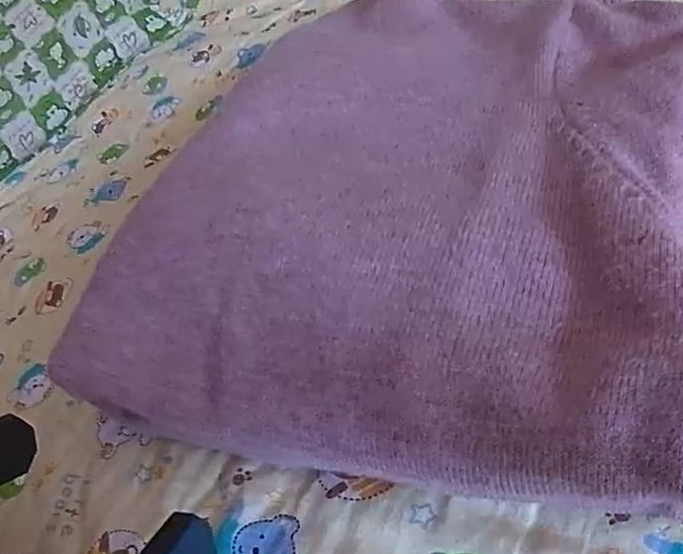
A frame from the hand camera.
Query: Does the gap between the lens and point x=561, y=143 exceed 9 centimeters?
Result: yes
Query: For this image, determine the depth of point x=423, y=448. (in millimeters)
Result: around 145 millimeters
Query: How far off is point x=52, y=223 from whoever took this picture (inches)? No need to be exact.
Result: around 15 inches
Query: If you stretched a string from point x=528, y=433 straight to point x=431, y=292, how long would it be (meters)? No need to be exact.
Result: around 0.05 meters
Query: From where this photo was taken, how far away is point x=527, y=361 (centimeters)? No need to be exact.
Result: around 14 centimeters
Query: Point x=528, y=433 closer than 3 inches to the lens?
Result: no
